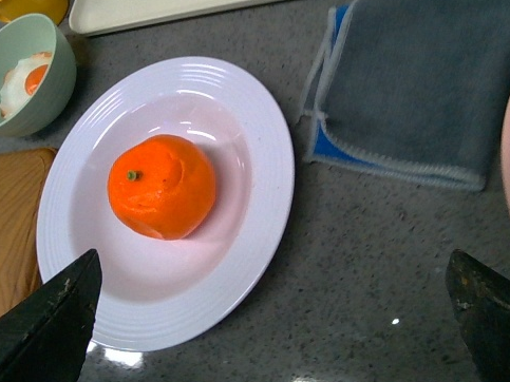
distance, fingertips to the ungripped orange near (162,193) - 17.7 cm
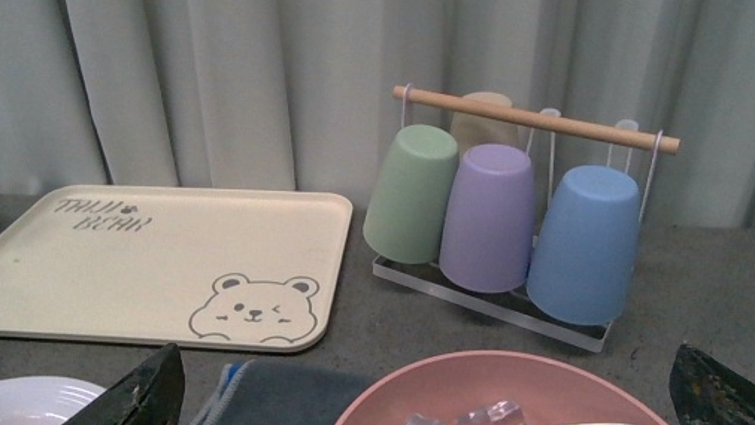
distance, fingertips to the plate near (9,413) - 43.3 cm
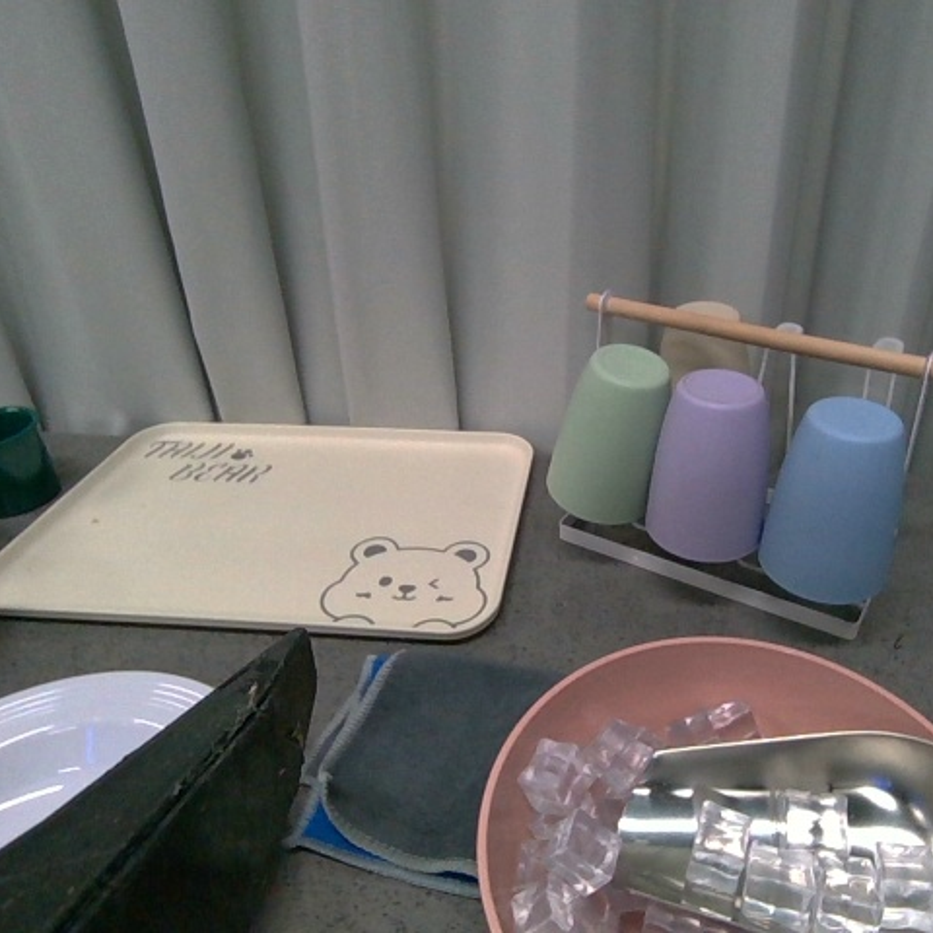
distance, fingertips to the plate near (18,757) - 44.2 cm
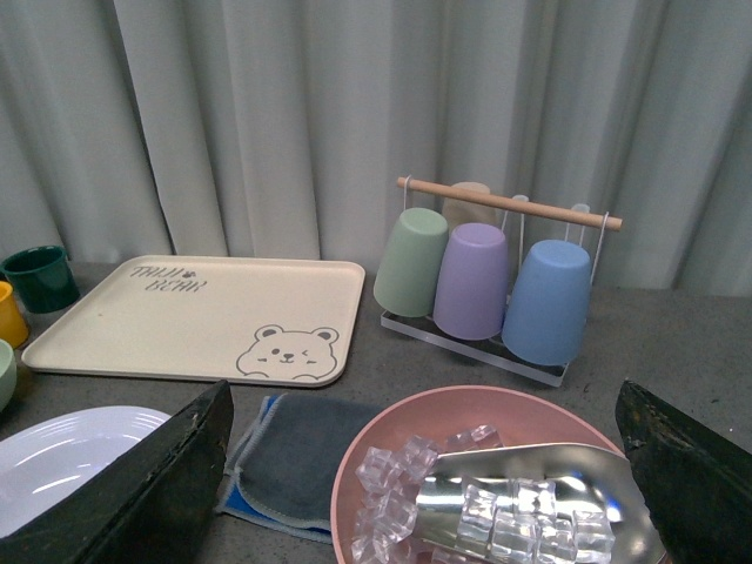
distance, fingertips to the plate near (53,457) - 44.2 cm
